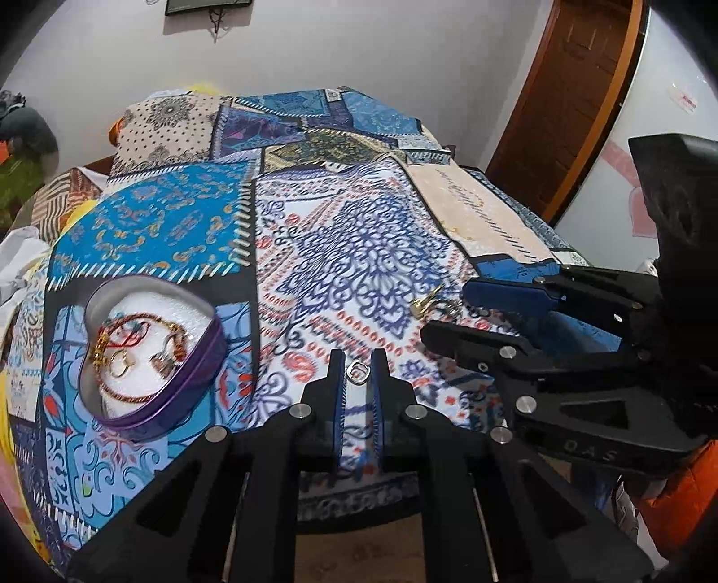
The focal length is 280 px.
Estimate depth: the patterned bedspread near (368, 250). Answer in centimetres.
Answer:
17.8 cm
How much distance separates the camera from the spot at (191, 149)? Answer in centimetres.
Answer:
38.6 cm
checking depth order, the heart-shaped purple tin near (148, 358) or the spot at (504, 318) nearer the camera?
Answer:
the heart-shaped purple tin near (148, 358)
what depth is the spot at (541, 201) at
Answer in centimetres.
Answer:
147.5 cm
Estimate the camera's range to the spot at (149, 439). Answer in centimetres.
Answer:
10.3 cm
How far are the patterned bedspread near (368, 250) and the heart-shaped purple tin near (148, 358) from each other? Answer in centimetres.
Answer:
15.1 cm
